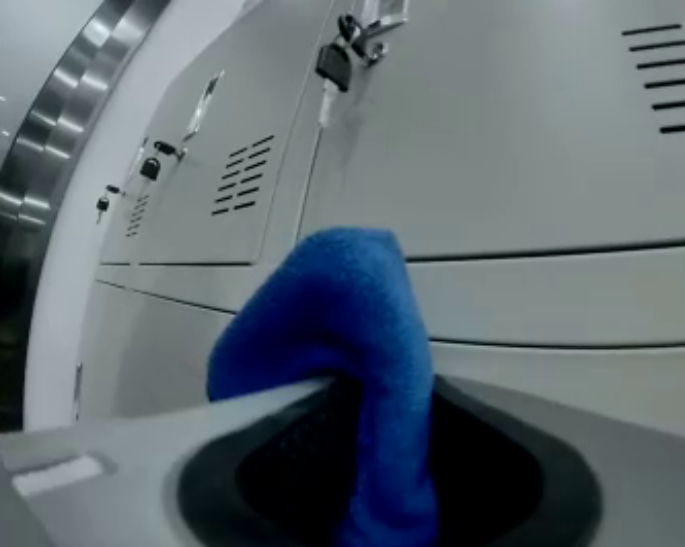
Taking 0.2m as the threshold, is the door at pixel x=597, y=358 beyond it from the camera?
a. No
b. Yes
a
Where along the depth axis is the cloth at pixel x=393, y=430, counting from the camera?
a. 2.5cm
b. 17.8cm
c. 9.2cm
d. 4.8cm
c
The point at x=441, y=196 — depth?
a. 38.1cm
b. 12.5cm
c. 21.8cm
b
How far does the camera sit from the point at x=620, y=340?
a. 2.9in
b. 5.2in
a
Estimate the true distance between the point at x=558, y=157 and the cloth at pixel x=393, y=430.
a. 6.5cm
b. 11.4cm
b
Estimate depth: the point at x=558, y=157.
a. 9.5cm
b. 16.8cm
a
